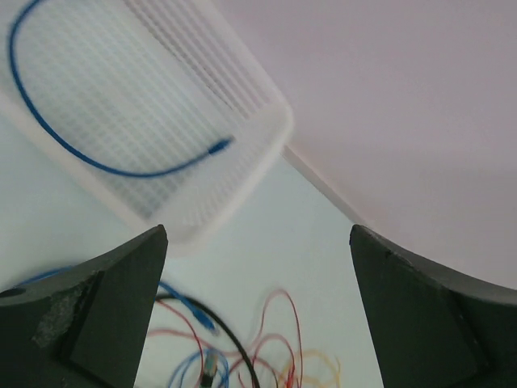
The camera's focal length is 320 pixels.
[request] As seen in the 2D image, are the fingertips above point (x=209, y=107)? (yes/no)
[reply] No.
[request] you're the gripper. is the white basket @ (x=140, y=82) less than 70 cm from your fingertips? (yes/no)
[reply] Yes.
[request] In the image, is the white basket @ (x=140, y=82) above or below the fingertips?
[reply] Above.
